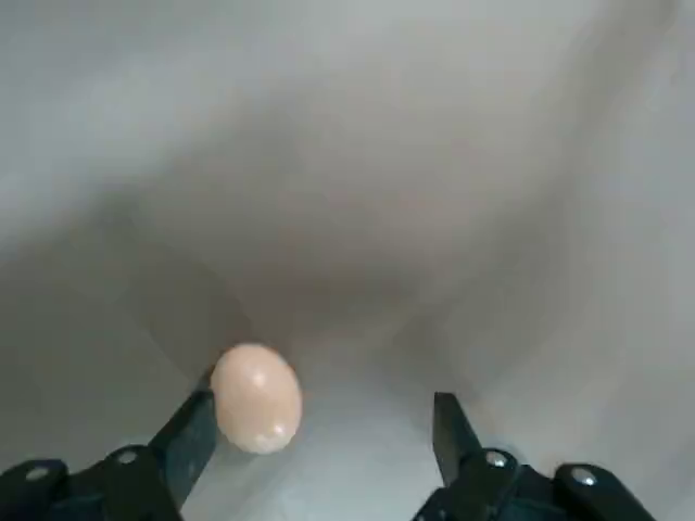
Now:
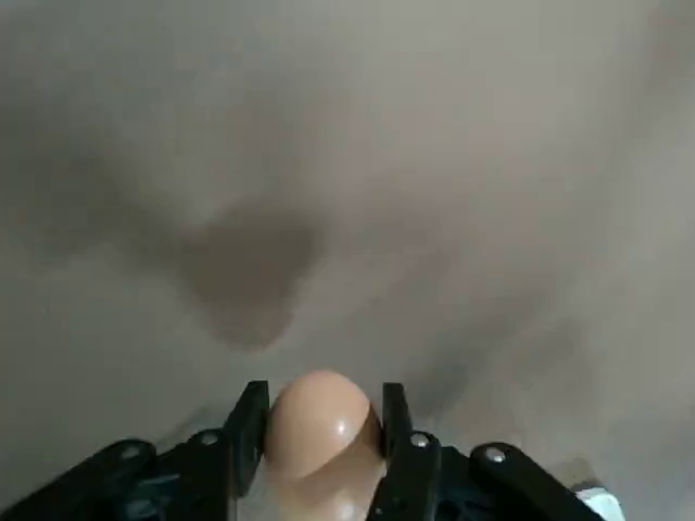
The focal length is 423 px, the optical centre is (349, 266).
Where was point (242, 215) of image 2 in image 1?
[234, 235]
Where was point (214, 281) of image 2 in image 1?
[212, 288]
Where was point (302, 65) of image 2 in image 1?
[278, 118]
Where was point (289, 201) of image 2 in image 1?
[271, 223]
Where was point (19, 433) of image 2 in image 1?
[57, 411]
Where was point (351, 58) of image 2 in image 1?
[316, 111]
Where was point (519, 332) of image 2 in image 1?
[483, 335]
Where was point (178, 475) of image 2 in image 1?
on the gripper
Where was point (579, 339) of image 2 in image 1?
[542, 342]
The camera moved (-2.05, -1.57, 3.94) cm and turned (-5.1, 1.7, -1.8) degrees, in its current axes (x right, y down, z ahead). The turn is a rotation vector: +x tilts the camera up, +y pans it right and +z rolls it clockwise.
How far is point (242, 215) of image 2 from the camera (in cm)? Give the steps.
Match in image 1: (234, 235)
Lens distortion: small
Corrected for the turn = (234, 235) rotated by (5.1, -1.7, 1.8) degrees = (221, 192)
Parallax in y = 192 − 215 = -23 px
Pixels from centre = 192 − 266 = -74 px
Depth = (focal length × move down − pixels from centre × move ahead) ÷ parallax = (423 × (-1.57) − (-74) × 3.94) ÷ (-23) = (-664.11 − (-291.56)) ÷ (-23) = -372.55 ÷ (-23) = 16.2 cm
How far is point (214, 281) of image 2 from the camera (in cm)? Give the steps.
Match in image 1: (212, 288)
Lens distortion: small
Corrected for the turn = (212, 288) rotated by (5.1, -1.7, 1.8) degrees = (198, 246)
Parallax in y = 246 − 281 = -35 px
Pixels from centre = 246 − 266 = -20 px
Depth = (focal length × move down − pixels from centre × move ahead) ÷ parallax = (423 × (-1.57) − (-20) × 3.94) ÷ (-35) = (-664.11 − (-78.8)) ÷ (-35) = -585.31 ÷ (-35) = 16.7 cm
